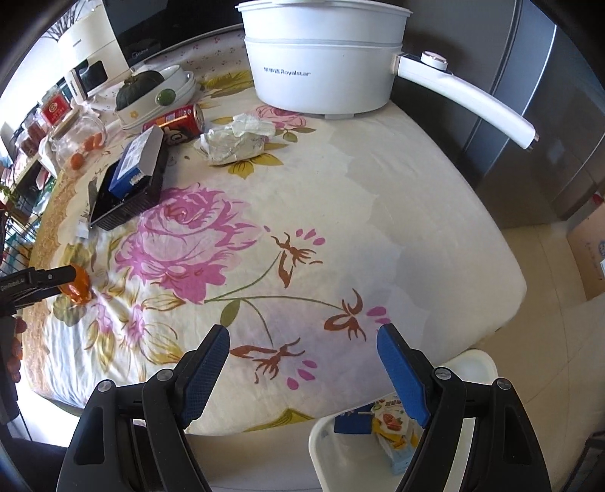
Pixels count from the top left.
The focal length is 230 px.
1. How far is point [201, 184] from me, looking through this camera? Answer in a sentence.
The distance between the camera and point [201, 184] comes out to 23.2 cm.
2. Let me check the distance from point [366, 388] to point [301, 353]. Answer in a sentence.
Point [366, 388] and point [301, 353] sit about 5.5 cm from each other.
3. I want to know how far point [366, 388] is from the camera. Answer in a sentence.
Along the camera's viewing axis, point [366, 388] is 14.7 cm out.
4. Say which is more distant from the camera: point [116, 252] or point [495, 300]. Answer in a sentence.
Of point [116, 252] and point [495, 300], the one with the larger depth is point [116, 252].
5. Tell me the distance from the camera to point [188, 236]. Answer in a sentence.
Point [188, 236] has a depth from the camera of 20.5 cm.
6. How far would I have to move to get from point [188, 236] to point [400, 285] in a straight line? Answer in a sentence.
The distance separating point [188, 236] and point [400, 285] is roughly 19.8 cm.
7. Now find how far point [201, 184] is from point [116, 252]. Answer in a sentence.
The segment joining point [116, 252] and point [201, 184] has a length of 13.3 cm.
